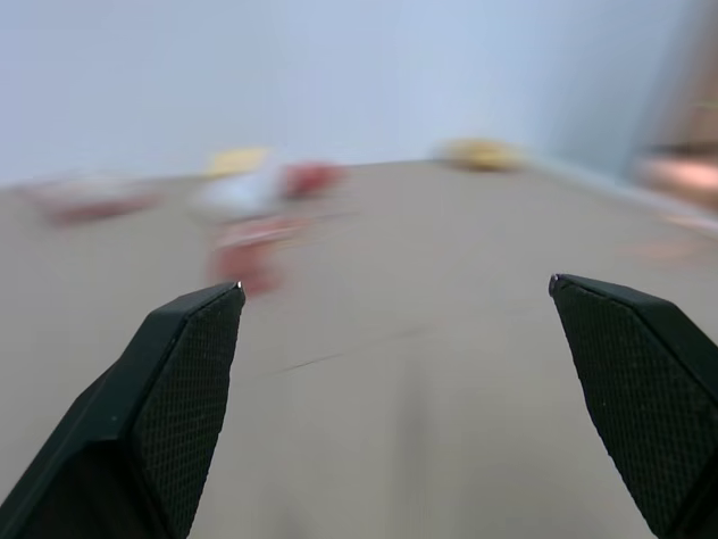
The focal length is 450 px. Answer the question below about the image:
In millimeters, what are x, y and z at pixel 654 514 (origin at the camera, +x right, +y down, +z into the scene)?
(45, 37, 67)

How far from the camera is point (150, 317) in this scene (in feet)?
0.245

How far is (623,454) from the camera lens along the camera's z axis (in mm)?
75

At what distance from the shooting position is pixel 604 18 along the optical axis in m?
0.839

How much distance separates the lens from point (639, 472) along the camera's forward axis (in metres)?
0.071

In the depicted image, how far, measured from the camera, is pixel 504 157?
2.558 ft

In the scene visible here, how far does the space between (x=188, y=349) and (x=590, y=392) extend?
0.074 meters

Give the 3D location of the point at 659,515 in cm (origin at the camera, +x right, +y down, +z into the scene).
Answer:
(4.5, 3.7, 6.6)

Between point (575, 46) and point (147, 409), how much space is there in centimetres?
100.0

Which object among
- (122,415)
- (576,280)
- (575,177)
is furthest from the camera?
(575,177)

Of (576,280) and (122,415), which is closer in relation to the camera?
(122,415)

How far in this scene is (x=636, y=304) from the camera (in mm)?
74

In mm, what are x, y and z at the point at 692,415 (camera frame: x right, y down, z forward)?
(45, 20, 60)

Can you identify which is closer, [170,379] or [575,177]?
[170,379]

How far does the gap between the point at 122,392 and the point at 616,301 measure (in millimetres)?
79

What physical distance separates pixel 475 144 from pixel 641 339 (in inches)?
31.45

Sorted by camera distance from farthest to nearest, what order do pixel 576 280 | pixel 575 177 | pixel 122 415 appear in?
pixel 575 177
pixel 576 280
pixel 122 415

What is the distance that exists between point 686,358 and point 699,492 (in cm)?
1.8

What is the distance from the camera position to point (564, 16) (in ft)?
2.658

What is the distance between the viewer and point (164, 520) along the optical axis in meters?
0.062

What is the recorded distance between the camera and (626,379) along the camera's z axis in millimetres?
74

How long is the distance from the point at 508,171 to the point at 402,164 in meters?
0.198

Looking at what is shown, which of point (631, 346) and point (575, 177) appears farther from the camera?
point (575, 177)
